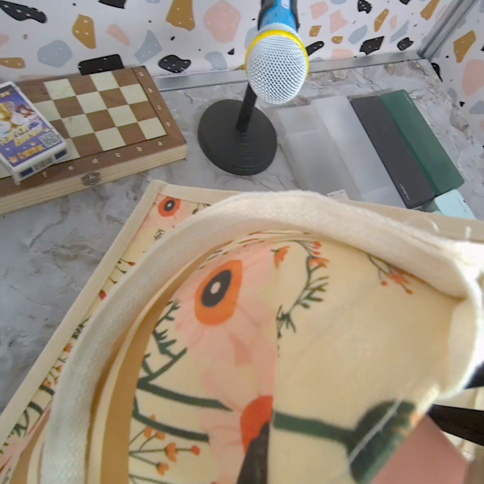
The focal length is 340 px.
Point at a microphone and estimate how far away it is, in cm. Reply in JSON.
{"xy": [238, 135], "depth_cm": 47.7}
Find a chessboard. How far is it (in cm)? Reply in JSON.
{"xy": [108, 111], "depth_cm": 40.5}
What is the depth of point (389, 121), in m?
0.57
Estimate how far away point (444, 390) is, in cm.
7.3
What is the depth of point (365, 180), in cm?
51.1
